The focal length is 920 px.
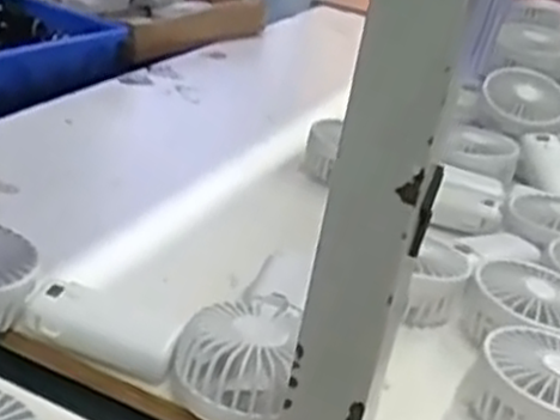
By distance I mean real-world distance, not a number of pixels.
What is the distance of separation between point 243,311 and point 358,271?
148 mm

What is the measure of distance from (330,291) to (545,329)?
236 millimetres

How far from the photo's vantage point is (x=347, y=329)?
420mm

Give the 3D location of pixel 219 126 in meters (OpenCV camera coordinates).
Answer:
(-0.063, -0.088, 0.954)

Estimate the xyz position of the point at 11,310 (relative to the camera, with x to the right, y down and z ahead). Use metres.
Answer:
(-0.157, 0.059, 0.531)

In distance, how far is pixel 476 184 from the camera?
831 millimetres

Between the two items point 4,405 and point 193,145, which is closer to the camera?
point 4,405

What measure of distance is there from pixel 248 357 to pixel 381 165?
172mm

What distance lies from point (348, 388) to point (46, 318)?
19.6cm

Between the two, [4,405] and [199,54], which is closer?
[4,405]

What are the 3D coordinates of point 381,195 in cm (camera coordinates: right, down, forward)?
(4.2, -0.6, 38.8)

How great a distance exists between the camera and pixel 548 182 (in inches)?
35.08

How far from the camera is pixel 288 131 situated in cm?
95.2

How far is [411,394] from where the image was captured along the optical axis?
59.4 centimetres

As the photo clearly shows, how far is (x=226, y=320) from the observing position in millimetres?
532

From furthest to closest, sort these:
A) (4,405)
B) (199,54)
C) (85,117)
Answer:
(199,54) > (85,117) > (4,405)

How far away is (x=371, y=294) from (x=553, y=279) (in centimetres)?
28.7

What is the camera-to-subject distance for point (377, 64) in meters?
1.077

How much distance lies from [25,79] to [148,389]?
51.1cm

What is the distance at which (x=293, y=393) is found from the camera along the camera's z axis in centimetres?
44.6

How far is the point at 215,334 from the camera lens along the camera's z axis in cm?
52.8

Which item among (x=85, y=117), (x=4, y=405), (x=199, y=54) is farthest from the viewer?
(x=199, y=54)

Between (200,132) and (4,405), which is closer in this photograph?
(4,405)
